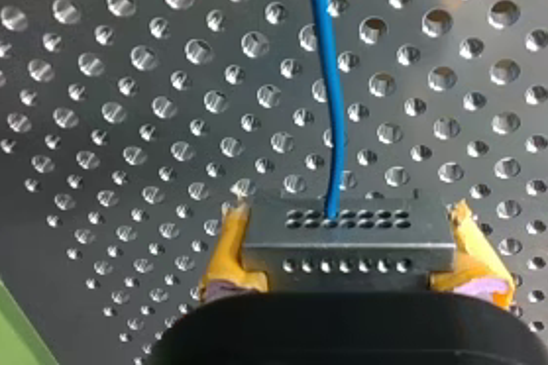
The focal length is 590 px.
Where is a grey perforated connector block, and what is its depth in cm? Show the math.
Location: (372, 252)
Endpoints: (244, 243), (454, 246)
Size in the image = sqrt((454 - 244)**2 + (246 - 243)**2) = 210 px
True size ~ 4.0 cm
Distance from the camera = focal length * true size / size in the image = 590 * 4.0 / 210 = 11.2 cm
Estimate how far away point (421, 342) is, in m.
0.077
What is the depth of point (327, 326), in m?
0.080
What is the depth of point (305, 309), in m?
0.083
